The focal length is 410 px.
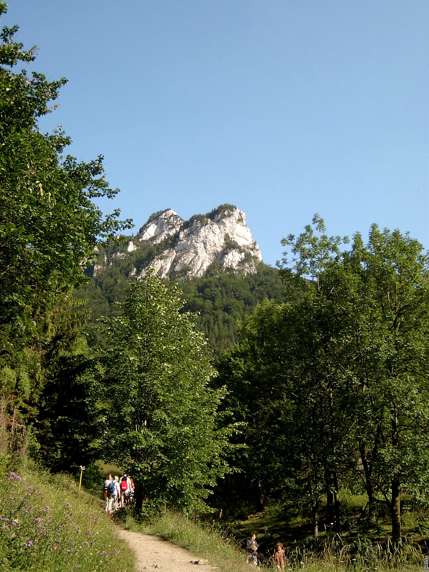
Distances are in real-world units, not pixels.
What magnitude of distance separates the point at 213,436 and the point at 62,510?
30.6 feet

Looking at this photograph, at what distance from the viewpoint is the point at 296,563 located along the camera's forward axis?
26.4 ft

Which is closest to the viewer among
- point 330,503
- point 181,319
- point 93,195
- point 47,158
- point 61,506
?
point 61,506

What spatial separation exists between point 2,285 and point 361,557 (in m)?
10.4

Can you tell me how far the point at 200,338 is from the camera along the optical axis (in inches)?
750

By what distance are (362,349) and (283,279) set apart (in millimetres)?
5555

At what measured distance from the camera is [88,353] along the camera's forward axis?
2225cm

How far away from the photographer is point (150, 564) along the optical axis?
26.6ft

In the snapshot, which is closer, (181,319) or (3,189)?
(3,189)

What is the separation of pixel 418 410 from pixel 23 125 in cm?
1402

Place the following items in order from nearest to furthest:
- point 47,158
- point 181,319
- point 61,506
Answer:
point 61,506 → point 47,158 → point 181,319

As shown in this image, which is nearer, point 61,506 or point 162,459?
point 61,506

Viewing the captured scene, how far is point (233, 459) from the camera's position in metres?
22.7

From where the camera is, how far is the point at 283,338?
59.2 ft

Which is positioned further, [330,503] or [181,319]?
[181,319]

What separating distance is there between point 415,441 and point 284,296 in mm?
8669

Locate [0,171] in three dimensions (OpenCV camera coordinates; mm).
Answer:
(-4789, -2555, 9094)

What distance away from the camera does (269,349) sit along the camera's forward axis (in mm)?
18328

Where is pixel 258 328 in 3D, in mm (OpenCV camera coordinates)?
(2344, 2299, 21828)

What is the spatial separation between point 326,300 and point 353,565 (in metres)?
9.30

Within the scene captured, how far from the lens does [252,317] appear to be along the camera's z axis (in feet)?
103

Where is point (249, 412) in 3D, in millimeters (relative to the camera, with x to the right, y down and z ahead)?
(2061, 7465, 23938)

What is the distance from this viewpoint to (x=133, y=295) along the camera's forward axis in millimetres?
19078
